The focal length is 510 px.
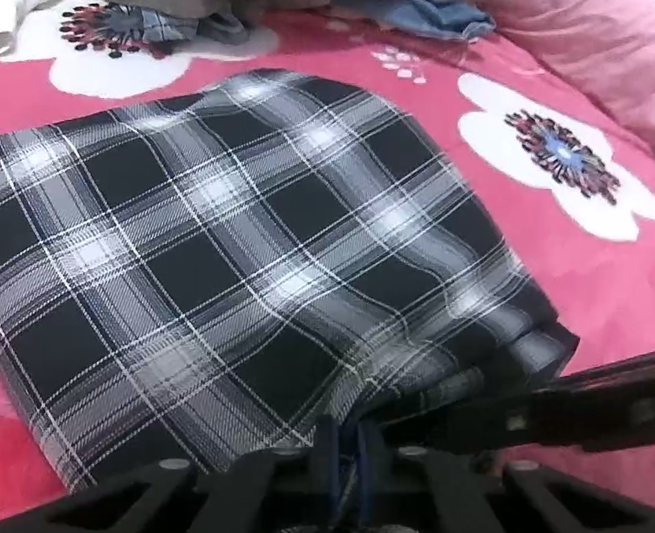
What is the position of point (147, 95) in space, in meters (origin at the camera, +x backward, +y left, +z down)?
(-0.337, 0.127, -0.122)

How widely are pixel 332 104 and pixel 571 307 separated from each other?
0.677 ft

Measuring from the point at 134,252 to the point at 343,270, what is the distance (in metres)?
0.091

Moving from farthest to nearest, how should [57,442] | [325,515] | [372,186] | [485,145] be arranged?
[485,145] > [372,186] > [57,442] > [325,515]

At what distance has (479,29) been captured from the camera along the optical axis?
48.0cm

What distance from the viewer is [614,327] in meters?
0.326

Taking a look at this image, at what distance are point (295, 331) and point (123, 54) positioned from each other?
0.291m

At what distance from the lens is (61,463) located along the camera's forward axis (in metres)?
0.157

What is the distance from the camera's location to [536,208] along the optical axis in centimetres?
38.6

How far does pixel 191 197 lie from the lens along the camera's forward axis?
0.227 metres

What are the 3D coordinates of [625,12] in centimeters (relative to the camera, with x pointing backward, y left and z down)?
(-51.7, -37.1, -33.0)

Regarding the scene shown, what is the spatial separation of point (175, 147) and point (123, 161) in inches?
1.08

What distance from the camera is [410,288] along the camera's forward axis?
232 mm

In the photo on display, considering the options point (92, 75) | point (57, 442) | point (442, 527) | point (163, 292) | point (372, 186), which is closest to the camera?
point (442, 527)

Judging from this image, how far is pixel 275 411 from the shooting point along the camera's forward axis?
182 mm

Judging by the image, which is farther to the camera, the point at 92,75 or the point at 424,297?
the point at 92,75

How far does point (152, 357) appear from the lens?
0.592ft

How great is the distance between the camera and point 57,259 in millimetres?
190

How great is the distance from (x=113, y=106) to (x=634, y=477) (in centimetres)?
40.7

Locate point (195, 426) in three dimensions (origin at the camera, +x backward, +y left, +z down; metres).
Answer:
(-0.171, 0.046, 0.055)

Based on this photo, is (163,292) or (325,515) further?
(163,292)

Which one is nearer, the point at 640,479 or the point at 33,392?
the point at 33,392

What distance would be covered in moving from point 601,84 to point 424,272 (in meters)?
0.508
